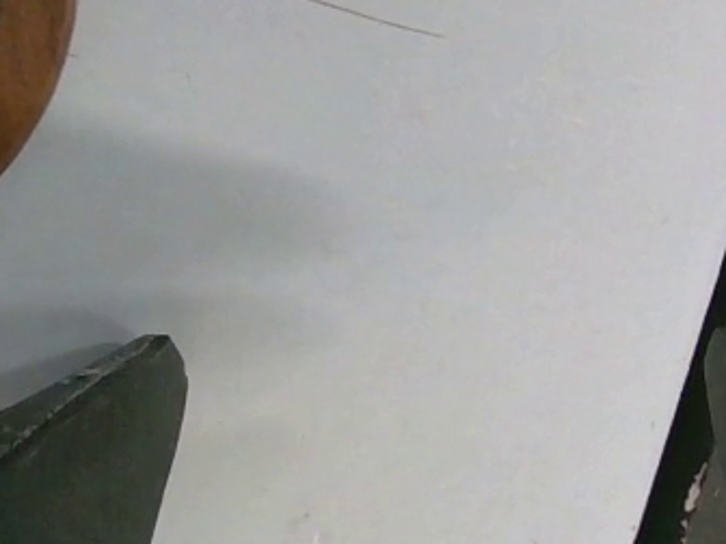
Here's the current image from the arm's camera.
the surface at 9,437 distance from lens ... 4.0 inches
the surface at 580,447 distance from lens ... 8.5 inches
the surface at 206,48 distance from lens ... 5.6 inches
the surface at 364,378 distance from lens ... 7.0 inches
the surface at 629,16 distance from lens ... 7.0 inches
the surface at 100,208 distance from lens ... 5.7 inches
